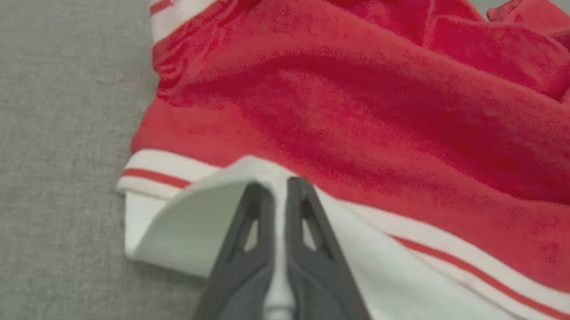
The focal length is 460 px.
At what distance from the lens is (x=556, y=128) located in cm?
15.9

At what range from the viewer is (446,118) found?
6.48 inches

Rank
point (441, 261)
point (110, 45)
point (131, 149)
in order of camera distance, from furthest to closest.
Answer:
point (110, 45), point (131, 149), point (441, 261)

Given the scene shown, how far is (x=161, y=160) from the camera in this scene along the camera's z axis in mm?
161

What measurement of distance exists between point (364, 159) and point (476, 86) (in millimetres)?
47

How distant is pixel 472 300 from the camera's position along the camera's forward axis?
136 millimetres

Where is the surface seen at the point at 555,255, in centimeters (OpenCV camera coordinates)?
(9.5, 3.4, 15.7)

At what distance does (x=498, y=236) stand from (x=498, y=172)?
25mm

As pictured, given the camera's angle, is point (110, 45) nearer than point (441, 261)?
No

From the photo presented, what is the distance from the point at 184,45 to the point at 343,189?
89 mm

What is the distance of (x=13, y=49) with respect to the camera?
205 mm

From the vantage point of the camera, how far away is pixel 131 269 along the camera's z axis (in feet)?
0.458

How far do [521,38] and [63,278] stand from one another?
0.193m

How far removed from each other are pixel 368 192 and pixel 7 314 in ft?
0.386

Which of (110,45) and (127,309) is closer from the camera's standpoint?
(127,309)

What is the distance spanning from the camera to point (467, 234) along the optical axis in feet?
0.518

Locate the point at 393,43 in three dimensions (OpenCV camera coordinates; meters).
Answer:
(0.039, -0.042, 0.162)

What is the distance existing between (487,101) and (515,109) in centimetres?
1.0

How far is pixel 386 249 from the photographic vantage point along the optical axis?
0.425ft

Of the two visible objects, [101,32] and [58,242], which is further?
[101,32]

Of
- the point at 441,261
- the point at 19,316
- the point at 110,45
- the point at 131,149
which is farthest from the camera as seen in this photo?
the point at 110,45

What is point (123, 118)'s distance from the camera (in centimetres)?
18.5

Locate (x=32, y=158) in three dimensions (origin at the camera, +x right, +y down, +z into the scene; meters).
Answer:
(-0.089, -0.001, 0.161)
